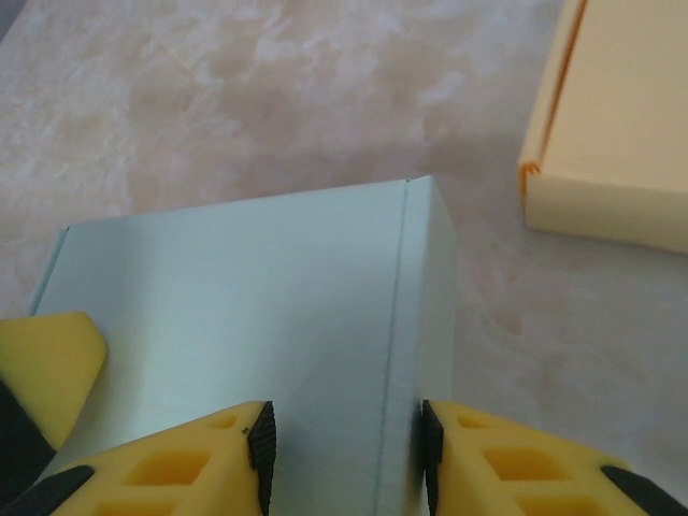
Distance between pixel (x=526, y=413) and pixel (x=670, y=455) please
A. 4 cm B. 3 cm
A.
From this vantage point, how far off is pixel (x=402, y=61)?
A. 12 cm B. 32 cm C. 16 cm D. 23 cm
D.
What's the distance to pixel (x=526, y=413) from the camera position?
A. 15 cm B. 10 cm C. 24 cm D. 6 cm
A.
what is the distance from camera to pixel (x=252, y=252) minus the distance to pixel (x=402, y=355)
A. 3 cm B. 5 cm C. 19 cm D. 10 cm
A.
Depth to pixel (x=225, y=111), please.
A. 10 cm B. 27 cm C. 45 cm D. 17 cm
B.
